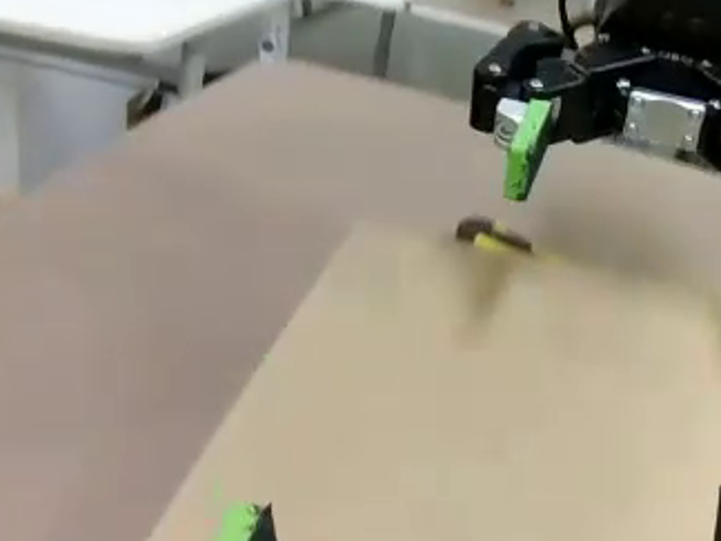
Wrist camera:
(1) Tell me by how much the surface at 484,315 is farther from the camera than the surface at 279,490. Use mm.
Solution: 85 mm.
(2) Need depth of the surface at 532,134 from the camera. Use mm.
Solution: 280 mm.
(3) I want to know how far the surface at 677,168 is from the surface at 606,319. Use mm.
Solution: 501 mm.
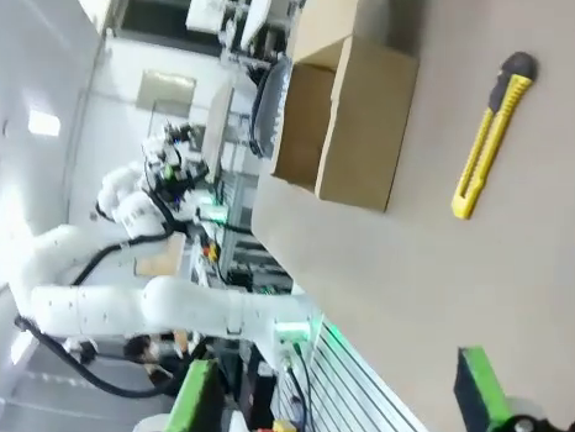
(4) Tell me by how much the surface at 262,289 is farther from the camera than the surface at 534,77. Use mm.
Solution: 2243 mm.
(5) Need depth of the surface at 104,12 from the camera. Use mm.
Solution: 5397 mm.
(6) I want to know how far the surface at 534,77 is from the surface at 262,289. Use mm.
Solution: 2328 mm.
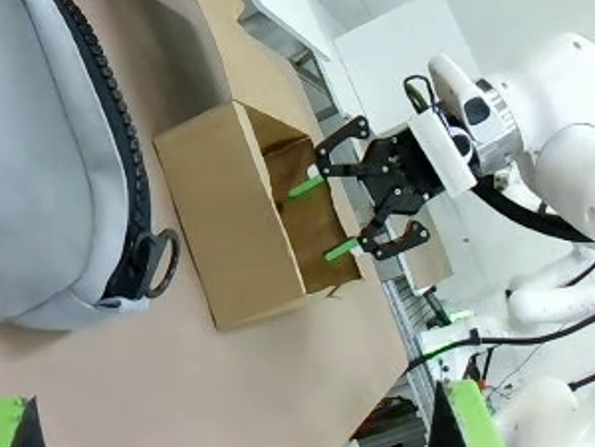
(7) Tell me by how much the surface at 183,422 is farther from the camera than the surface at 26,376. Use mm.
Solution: 135 mm.
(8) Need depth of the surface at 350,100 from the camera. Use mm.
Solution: 2413 mm.
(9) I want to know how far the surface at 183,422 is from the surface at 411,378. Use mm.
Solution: 1636 mm.
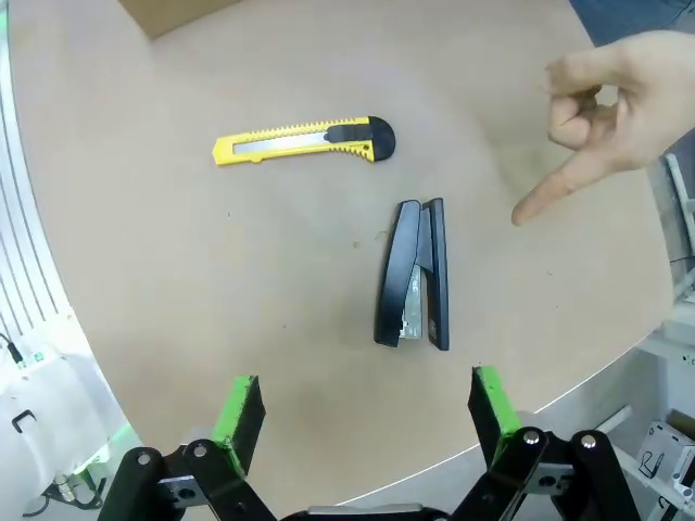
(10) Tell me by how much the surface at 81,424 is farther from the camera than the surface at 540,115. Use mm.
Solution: 51 mm.
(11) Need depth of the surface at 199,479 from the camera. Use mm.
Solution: 82 mm.
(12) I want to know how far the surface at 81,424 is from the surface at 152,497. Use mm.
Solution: 429 mm.
